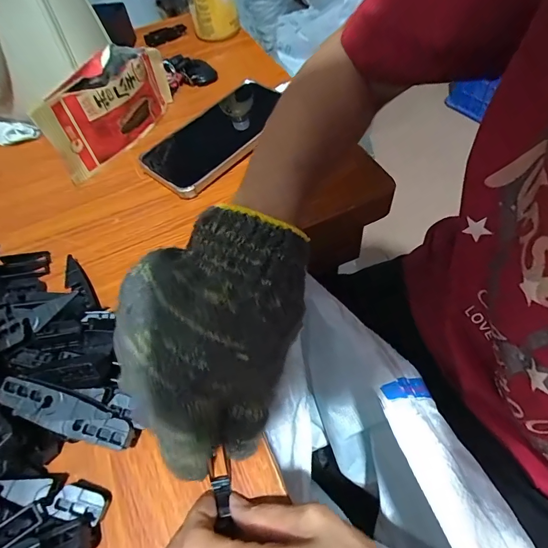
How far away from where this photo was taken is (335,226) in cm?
35.8

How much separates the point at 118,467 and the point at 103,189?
26.6 cm

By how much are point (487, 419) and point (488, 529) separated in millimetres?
101

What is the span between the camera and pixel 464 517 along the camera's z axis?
0.22 m

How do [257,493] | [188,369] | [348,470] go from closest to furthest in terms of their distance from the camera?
1. [188,369]
2. [257,493]
3. [348,470]

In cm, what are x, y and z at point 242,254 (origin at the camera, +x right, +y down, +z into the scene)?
(-1.4, -0.9, 17.3)

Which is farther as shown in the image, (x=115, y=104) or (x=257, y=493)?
(x=115, y=104)

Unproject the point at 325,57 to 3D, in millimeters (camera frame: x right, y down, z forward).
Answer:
(35, -147, 259)

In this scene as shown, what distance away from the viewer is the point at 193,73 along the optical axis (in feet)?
1.58

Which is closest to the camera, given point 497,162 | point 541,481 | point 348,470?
point 497,162

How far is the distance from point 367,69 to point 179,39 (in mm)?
428

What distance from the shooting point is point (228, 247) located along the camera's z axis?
175 millimetres

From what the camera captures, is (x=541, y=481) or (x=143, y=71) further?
(x=143, y=71)

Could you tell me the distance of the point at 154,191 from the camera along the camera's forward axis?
1.244 ft

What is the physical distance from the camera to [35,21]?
350 millimetres

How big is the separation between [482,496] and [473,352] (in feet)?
0.35

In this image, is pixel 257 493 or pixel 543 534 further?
pixel 543 534

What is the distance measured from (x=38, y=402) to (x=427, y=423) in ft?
0.79

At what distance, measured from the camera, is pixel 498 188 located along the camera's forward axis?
25.9 centimetres

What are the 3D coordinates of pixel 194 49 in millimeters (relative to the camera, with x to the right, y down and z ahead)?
(-116, -329, 561)

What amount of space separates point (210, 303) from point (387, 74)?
210 millimetres

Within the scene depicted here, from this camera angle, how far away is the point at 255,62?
0.53m

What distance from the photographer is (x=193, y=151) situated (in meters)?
0.47
